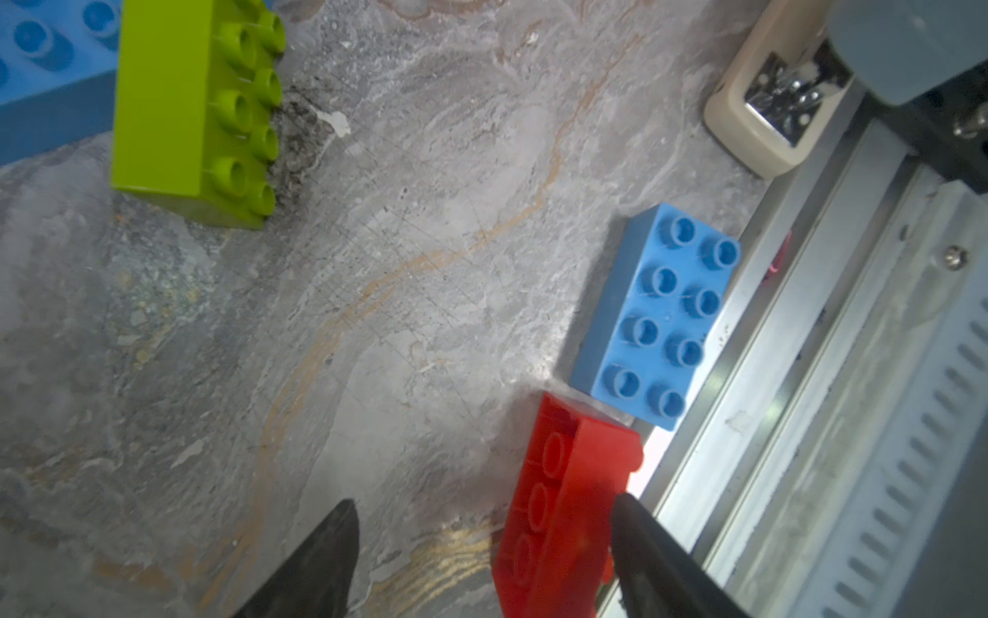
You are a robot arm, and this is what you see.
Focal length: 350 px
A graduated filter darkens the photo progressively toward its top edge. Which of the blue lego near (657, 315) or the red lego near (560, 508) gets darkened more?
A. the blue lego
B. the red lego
A
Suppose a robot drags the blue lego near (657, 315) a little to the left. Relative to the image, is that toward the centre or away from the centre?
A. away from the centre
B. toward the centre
B
